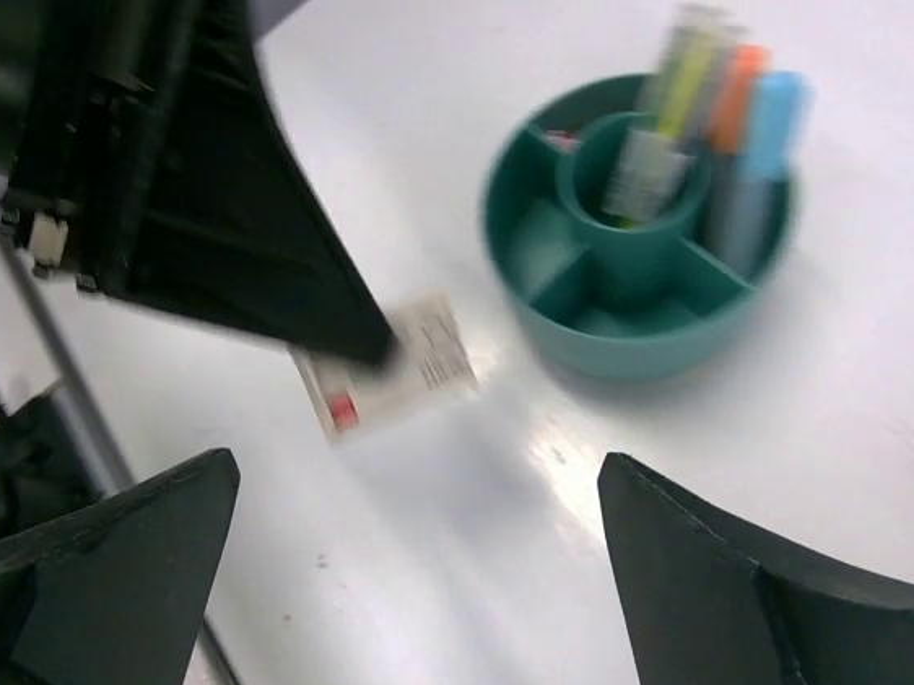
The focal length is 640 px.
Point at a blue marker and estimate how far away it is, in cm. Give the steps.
Pixel: (776, 101)
Edges: (734, 167), (785, 179)
Apparent size = sqrt((785 - 734)^2 + (179 - 167)^2) = 52 px
Actual size: about 2.4 cm
Distance = focal length * actual size / apparent size = 640 * 2.4 / 52 = 29.5 cm
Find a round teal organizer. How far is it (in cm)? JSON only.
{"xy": [636, 301], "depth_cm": 35.1}
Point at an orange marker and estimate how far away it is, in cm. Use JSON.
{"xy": [752, 64], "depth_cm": 28.3}
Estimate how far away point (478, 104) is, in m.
0.46
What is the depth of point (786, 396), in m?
0.36
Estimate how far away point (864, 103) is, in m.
0.39
